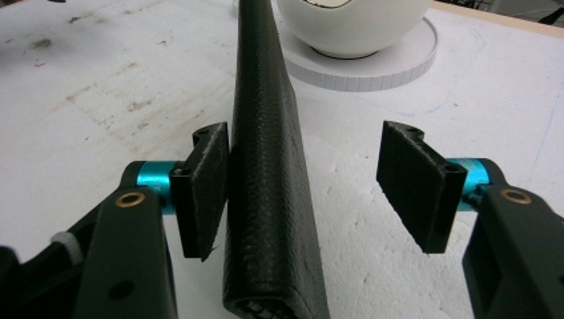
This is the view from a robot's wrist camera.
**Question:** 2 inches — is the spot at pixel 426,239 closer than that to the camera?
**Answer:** no

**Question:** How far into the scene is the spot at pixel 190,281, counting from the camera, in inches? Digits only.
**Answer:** 6.3

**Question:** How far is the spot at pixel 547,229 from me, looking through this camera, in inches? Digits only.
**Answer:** 2.4

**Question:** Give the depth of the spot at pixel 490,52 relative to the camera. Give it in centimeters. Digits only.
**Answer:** 28.5

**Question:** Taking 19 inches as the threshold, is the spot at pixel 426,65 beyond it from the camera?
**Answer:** no

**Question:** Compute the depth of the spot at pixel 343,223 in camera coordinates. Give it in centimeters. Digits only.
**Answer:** 17.5

